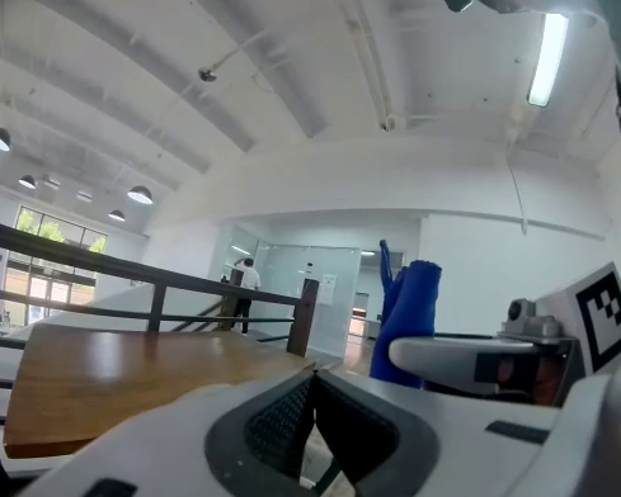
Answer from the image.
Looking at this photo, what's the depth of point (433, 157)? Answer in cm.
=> 198 cm
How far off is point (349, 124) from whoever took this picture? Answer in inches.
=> 106 in
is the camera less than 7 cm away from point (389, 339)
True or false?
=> false
